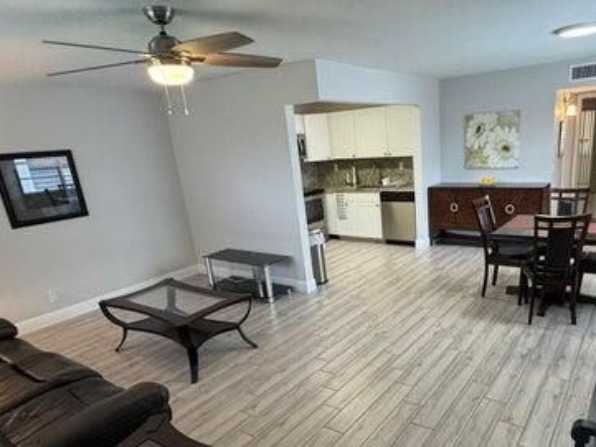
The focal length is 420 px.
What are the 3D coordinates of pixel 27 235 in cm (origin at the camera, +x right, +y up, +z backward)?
(-260, -17, -468)

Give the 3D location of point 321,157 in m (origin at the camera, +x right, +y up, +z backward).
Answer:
(0.45, 1.00, -6.90)

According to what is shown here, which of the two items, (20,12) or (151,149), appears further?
(151,149)

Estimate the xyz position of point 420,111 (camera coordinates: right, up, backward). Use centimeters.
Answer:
(172, 150, -574)

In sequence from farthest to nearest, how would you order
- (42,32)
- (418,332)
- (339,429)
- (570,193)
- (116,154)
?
(116,154) > (570,193) > (418,332) > (42,32) > (339,429)

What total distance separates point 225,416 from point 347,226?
469cm

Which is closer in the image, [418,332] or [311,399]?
[311,399]

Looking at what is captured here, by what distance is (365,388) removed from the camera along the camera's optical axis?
2704 mm

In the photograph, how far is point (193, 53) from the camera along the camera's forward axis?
2.42 metres

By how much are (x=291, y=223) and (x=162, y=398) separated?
2.99 m

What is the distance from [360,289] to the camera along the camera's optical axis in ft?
15.4

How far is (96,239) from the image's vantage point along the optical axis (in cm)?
513

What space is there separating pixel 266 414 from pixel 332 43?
9.19 feet

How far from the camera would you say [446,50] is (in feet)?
13.0

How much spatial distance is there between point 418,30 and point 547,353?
258 centimetres

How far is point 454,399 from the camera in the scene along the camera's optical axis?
2408 millimetres

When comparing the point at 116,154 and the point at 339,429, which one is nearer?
the point at 339,429

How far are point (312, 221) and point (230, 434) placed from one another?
441 centimetres

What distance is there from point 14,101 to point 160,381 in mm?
3129

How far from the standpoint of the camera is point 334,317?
3982 millimetres

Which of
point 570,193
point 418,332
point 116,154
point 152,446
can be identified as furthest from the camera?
point 116,154

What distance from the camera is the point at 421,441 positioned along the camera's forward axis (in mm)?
2105

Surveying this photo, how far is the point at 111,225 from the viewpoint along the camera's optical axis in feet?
17.2
